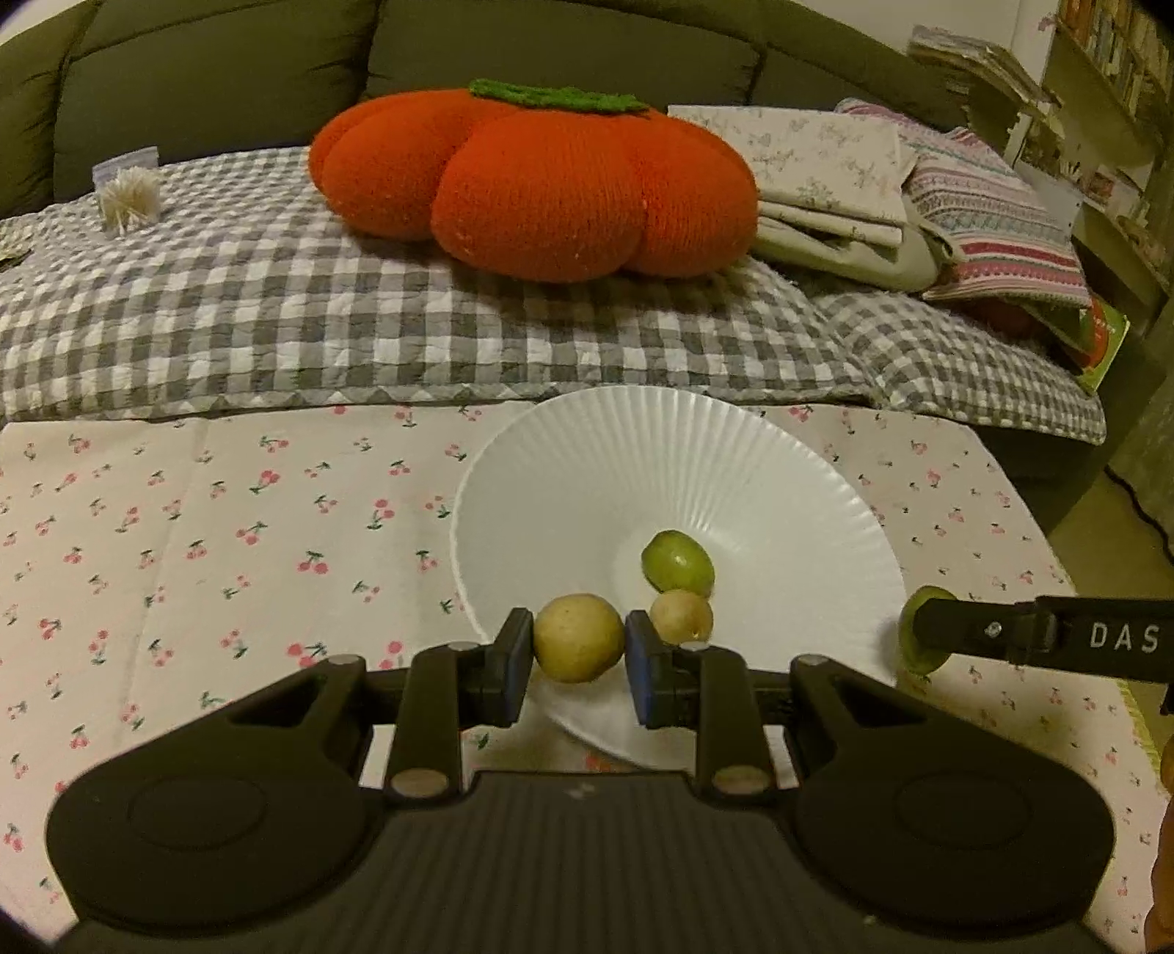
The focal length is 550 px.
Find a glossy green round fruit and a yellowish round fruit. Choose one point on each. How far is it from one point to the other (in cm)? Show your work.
Glossy green round fruit: at (674, 561), depth ≈ 24.7 cm
Yellowish round fruit: at (577, 630), depth ≈ 14.4 cm
Gap in the image plane ≈ 4.4 cm
Depth gap = 24.7 - 14.4 = 10.3 cm
Distance = √(gap in the image plane² + depth gap²) = √(4.4² + 10.3²) = 11.2 cm
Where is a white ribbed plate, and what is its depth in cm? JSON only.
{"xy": [564, 498], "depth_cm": 26.5}
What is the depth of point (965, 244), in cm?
48.2
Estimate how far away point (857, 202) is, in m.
0.473
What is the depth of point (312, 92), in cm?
55.7
